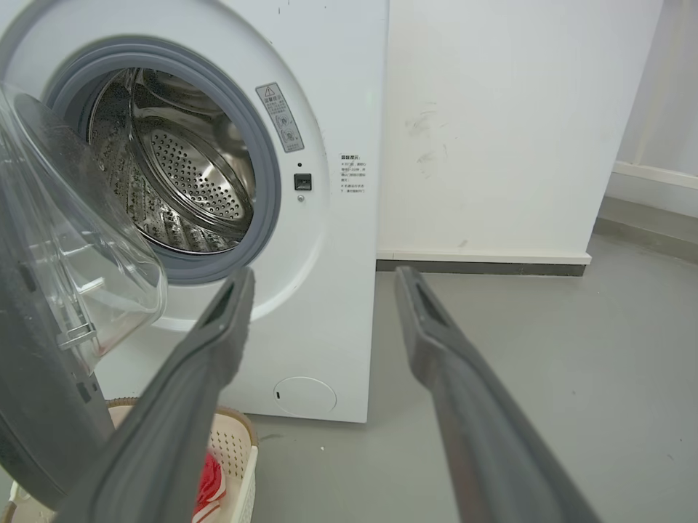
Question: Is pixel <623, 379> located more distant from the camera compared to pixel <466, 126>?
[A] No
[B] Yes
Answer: [A]

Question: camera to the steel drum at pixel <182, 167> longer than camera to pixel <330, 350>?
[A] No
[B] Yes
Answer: [B]

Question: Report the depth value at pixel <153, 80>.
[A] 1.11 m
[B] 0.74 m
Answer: [B]

